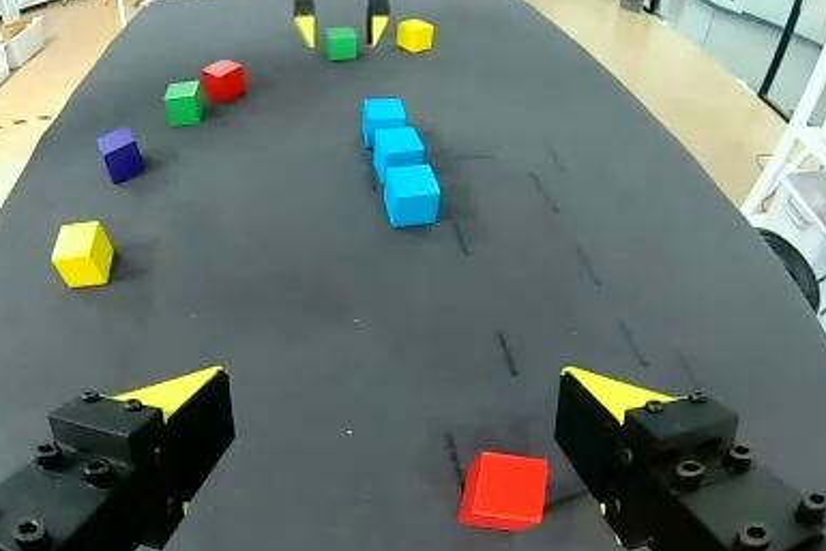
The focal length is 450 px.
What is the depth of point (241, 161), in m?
0.34
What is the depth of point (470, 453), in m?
0.20
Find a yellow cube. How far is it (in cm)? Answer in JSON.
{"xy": [84, 251], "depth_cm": 22.2}
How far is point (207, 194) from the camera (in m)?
0.31
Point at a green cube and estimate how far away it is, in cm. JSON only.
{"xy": [185, 101], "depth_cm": 35.9}
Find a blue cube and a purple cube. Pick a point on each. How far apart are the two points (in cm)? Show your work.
Blue cube: at (408, 187), depth ≈ 29.2 cm
Purple cube: at (123, 157), depth ≈ 30.3 cm
Offset in the image plane ≈ 22.6 cm
Depth offset = 30.3 − 29.2 = 1.1 cm
Total distance = √(offset in the image plane² + depth offset²) = √(22.6² + 1.1²) = 22.6 cm
